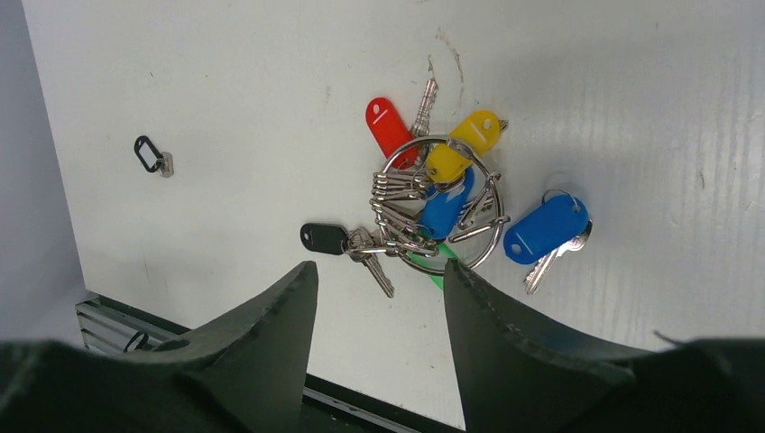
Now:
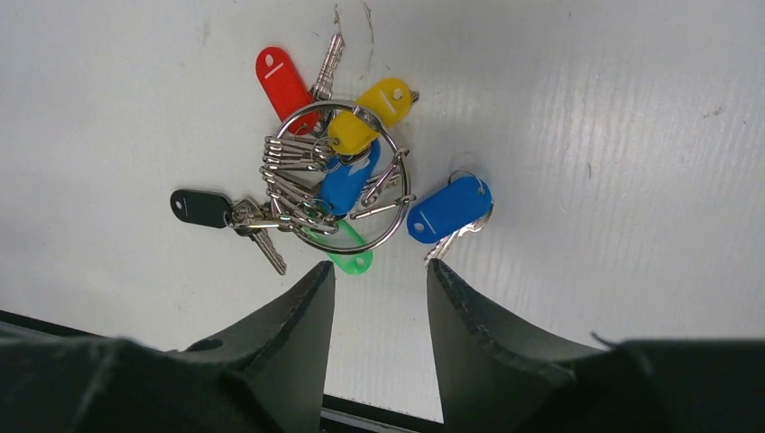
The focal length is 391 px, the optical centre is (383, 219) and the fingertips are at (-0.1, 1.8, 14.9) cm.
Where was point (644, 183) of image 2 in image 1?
out of view
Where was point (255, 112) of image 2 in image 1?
[366, 153]
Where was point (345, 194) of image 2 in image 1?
[444, 219]
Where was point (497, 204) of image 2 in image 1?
[596, 221]
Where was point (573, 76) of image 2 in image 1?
[669, 84]
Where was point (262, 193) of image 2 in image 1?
[372, 222]
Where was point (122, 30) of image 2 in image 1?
[269, 101]
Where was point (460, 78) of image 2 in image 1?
[546, 103]
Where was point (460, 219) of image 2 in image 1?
[557, 238]
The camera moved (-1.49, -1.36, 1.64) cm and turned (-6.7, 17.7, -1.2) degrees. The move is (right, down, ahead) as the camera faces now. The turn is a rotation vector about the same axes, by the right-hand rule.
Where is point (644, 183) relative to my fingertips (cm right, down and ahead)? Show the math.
In image 1: out of view, so can't triangulate
Estimated depth ~ 17.5 cm
Right of the camera ~ 11.9 cm
Down from the camera ~ -1.6 cm
Offset = (right, down, depth) - fingertips = (11.9, -1.6, 17.5) - (-0.1, 1.8, 14.9) = (12.0, -3.4, 2.6) cm
Would closing now pinch that exact spot? no
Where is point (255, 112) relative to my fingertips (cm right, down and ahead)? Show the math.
In image 1: (366, 153)
Lens distortion: small
Without the rotation = (366, 153) rotated by (6.7, -17.7, 1.2) degrees = (239, 97)
Disparity in x = 239 - 255 = -16 px
Pixels from centre = 239 - 383 = -144 px
Depth = (focal length * move right - pixels from centre * move ahead) / disparity = (391 * (-1.49) - (-144) * 1.64) / (-16) = (-582.59 - (-236.16)) / (-16) = -346.43 / (-16) = 21.7 cm
Right of the camera = (x - centre x) * depth / focal length = (255 - 383) * 21.7 / 391 = -7.1 cm
Down from the camera = (y - centre y) * depth / focal length = (112 - 219) * 21.7 / 391 = -5.9 cm
Offset = (right, down, depth) - fingertips = (-7.1, -5.9, 21.7) - (-0.1, 1.8, 14.9) = (-7.0, -7.7, 6.8) cm
Would closing now pinch that exact spot? no
